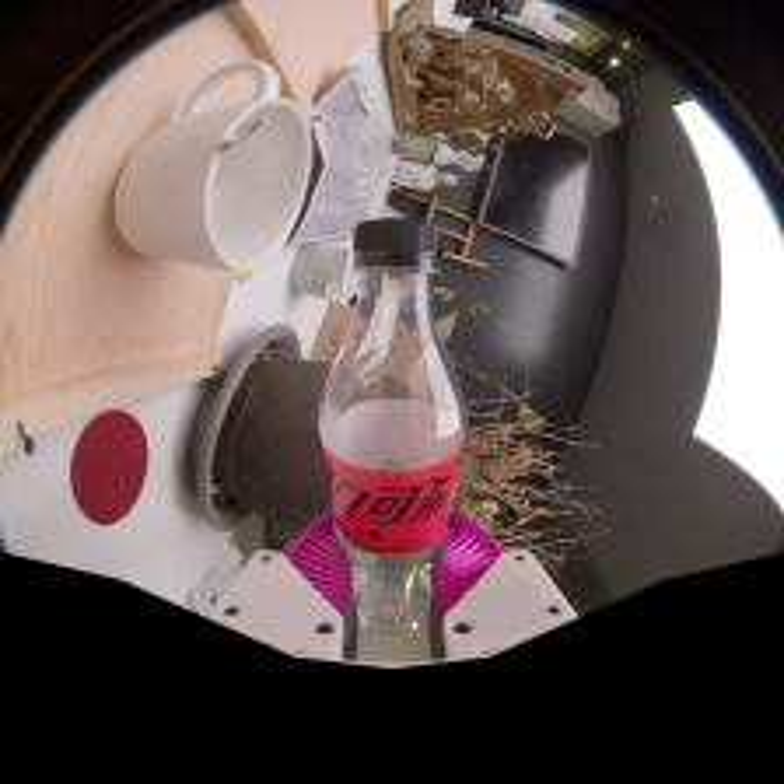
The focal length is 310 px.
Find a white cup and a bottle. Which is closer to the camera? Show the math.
White cup: at (225, 187), depth ≈ 14.0 cm
Bottle: at (393, 414), depth ≈ 8.3 cm
Comparison: 8.3 < 14.0
Closer to the camera: bottle
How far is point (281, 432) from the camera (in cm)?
27.3
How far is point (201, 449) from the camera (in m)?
0.23
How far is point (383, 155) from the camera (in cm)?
53.1
